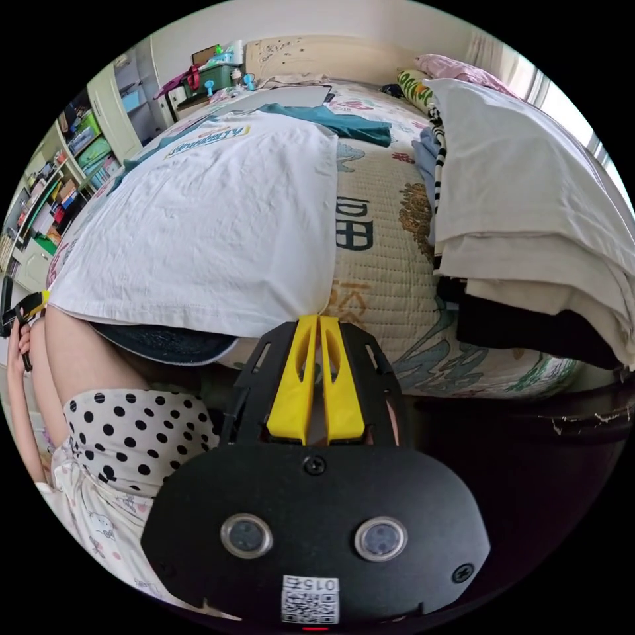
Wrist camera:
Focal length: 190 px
Operator: What depth does the camera see the spot at pixel 303,279 at?
Robot: 21 cm
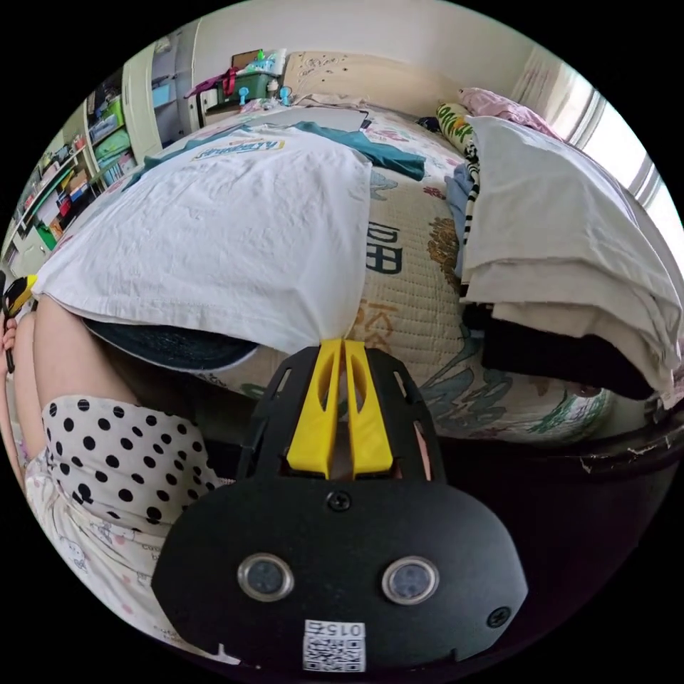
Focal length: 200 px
Operator: What depth does the camera see the spot at pixel 331,174 at?
Robot: 30 cm
